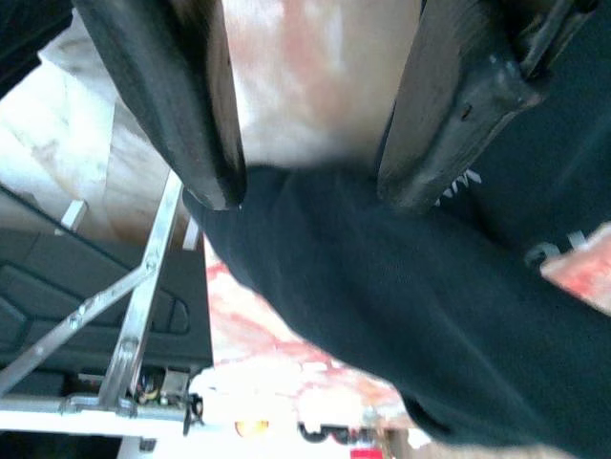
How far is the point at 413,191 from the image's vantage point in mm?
84

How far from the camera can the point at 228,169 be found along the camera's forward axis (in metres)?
0.078

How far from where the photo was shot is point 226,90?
0.240 ft

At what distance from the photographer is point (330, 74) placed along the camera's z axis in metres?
0.206

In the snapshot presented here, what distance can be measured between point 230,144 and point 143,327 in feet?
2.416

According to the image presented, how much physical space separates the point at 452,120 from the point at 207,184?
48 millimetres

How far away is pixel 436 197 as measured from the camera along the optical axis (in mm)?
86

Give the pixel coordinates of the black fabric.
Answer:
(383,287)

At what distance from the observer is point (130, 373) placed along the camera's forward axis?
677mm

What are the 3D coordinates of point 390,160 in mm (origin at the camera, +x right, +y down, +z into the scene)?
(21, -15, 94)

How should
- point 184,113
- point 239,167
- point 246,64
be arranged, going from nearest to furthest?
point 184,113 < point 239,167 < point 246,64

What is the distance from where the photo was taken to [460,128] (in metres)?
0.062

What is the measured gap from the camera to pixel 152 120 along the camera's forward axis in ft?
0.204

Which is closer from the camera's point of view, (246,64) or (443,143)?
(443,143)

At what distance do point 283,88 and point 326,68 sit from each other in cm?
2.6

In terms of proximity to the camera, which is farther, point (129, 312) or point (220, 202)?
point (129, 312)

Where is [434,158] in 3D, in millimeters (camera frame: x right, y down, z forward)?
(24, -12, 70)

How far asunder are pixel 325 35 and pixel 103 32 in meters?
0.160
